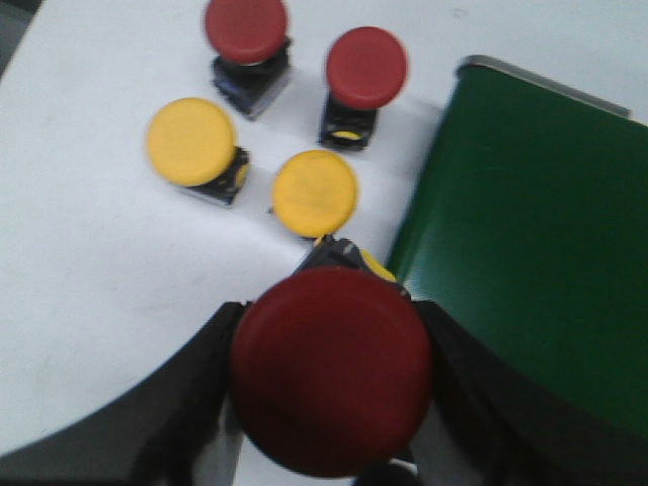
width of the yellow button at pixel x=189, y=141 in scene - 36 mm.
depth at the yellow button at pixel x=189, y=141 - 211 mm.
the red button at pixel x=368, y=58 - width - 36 mm.
